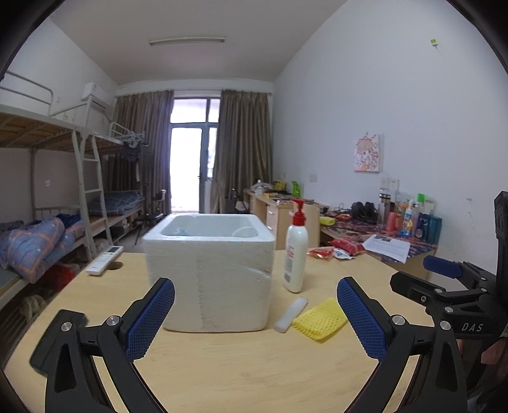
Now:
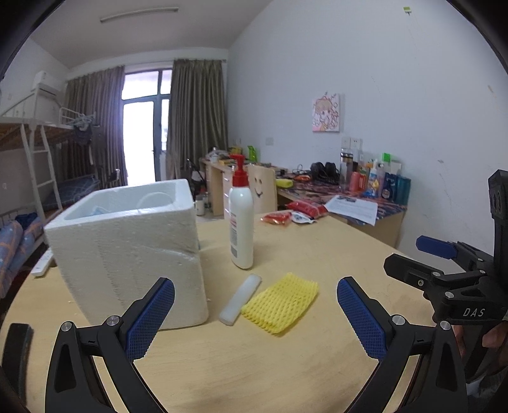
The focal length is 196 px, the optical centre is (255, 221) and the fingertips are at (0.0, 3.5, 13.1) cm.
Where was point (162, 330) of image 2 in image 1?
[227, 332]
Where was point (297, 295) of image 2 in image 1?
[336, 313]
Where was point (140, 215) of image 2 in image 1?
[239, 242]
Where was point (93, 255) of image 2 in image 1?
[191, 266]
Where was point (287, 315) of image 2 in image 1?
[328, 327]
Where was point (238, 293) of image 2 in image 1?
[290, 309]
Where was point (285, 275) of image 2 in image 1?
[328, 299]
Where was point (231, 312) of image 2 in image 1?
[285, 322]
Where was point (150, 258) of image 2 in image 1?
[238, 273]
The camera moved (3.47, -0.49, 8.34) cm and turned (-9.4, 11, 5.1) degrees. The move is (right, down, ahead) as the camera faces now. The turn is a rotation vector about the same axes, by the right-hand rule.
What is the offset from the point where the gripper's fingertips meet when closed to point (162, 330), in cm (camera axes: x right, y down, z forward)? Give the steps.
Match in image 1: (227, 332)
Lens distortion: too large to triangulate
Estimated depth ≈ 20.7 cm
Right of the camera ≈ -12.3 cm
Down from the camera ≈ 14.4 cm
From the fingertips = (right, down, depth) − fingertips = (-12.3, 14.4, 20.7) − (0.0, 3.5, 13.1) = (-12.3, 10.9, 7.6) cm
Between the fingers? no
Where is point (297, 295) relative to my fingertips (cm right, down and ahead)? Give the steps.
Match in image 1: (336, 313)
Lens distortion: too large to triangulate
Estimated depth ≈ 26.2 cm
Right of the camera ≈ 5.9 cm
Down from the camera ≈ 10.6 cm
From the fingertips = (right, down, depth) − fingertips = (5.9, 10.6, 26.2) − (0.0, 3.5, 13.1) = (5.9, 7.1, 13.1) cm
Between the fingers? no
